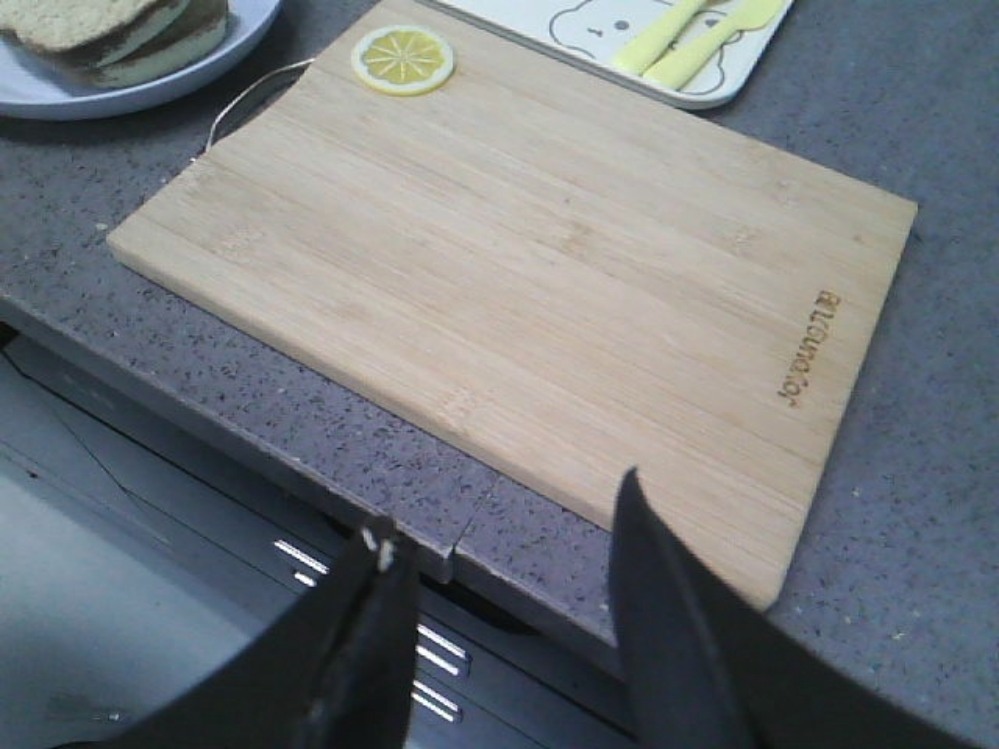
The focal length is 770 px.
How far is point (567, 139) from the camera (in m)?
0.415
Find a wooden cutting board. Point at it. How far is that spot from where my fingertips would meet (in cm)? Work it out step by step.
Where the fingertips would meet: pixel (514, 567), depth ≈ 11.7 cm
Wooden cutting board: pixel (531, 266), depth ≈ 36.7 cm
Forward = object depth - fingertip depth = 36.7 - 11.7 = 25.0 cm
Right of the fingertips ≈ 1.5 cm
Down from the fingertips ≈ -7.5 cm
Straight-line distance = √(forward² + right² + down²) = √(25.0² + 1.5² + (-7.5)²) = 26.1 cm
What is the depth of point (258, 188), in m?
0.384
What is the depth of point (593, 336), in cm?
34.7
